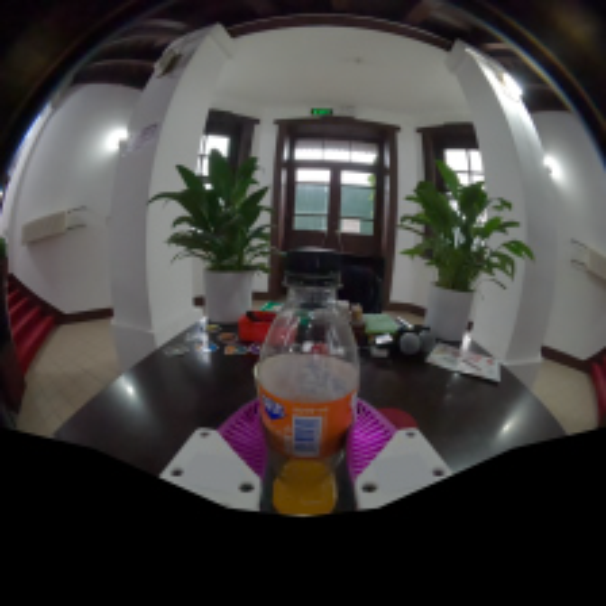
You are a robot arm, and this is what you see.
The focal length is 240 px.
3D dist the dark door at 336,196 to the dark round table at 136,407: 148.8 inches
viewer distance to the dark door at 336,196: 137.0 inches
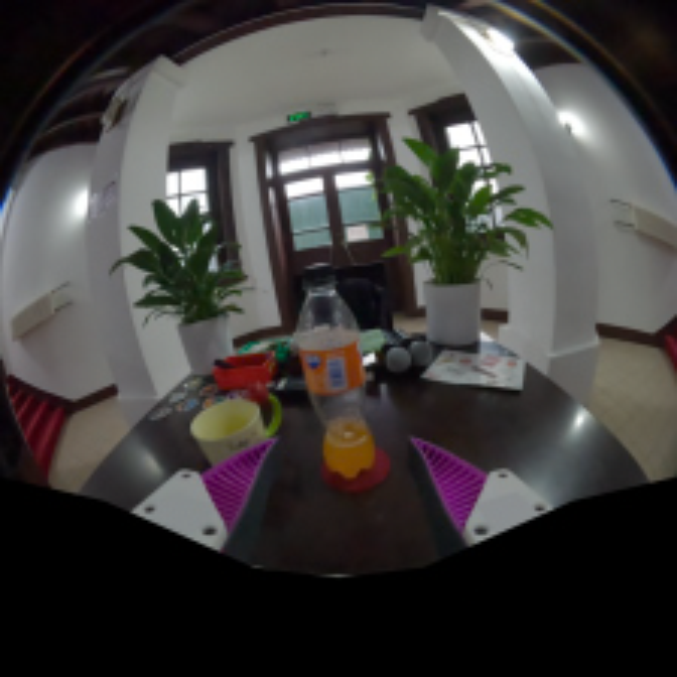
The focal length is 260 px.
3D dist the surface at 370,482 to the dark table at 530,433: 9.4 inches
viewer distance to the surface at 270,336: 144.9 inches
